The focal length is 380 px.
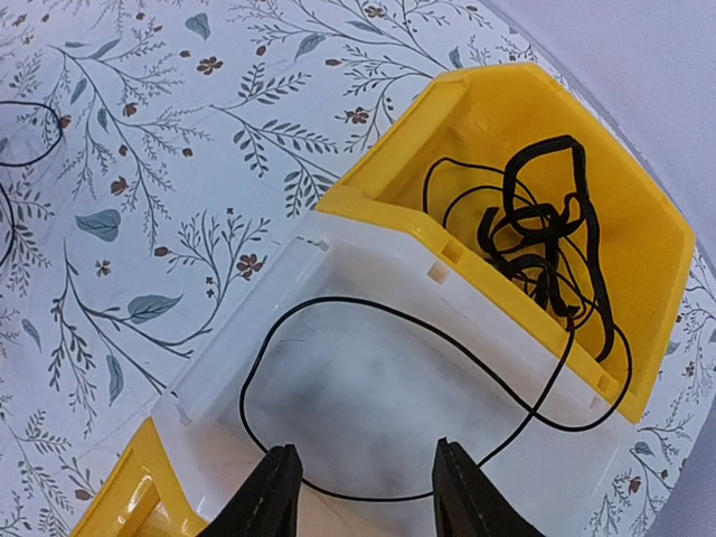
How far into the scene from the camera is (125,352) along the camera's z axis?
17.5 cm

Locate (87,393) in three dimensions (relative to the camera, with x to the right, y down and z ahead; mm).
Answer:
(-150, 70, 166)

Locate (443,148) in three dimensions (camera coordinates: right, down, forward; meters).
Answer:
(0.052, -0.073, 0.225)

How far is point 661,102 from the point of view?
243mm

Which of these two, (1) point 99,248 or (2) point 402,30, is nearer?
(1) point 99,248

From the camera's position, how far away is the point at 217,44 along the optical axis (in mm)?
224

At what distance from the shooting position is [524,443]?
18.4cm

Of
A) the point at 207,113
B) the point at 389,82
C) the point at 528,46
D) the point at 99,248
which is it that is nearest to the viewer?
the point at 99,248

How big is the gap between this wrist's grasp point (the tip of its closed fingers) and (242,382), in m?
0.07

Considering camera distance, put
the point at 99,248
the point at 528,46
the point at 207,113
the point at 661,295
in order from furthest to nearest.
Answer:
the point at 528,46 > the point at 207,113 > the point at 99,248 > the point at 661,295

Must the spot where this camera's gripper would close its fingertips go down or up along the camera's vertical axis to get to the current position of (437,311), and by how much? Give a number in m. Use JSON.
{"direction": "up", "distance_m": 0.036}

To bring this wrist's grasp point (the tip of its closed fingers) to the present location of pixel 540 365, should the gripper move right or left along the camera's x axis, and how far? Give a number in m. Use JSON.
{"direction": "right", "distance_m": 0.066}

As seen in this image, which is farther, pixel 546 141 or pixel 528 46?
pixel 528 46

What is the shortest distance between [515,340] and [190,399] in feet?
0.42

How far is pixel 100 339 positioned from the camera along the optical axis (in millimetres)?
173

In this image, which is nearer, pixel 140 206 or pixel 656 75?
pixel 140 206

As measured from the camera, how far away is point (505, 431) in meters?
0.19

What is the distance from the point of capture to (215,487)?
0.11m

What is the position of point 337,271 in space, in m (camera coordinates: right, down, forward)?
(-0.009, 0.002, 0.159)

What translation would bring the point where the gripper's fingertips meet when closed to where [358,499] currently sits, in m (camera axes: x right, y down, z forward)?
(-0.002, 0.072, 0.083)

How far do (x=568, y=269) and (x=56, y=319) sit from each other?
0.32 meters

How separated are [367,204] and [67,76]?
0.828ft

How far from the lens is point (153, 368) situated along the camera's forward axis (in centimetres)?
17.6

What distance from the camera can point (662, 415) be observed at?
22.2 cm

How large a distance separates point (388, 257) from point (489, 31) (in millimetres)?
260

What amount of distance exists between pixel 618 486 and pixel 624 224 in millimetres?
191

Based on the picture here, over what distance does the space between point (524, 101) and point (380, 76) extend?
102 mm
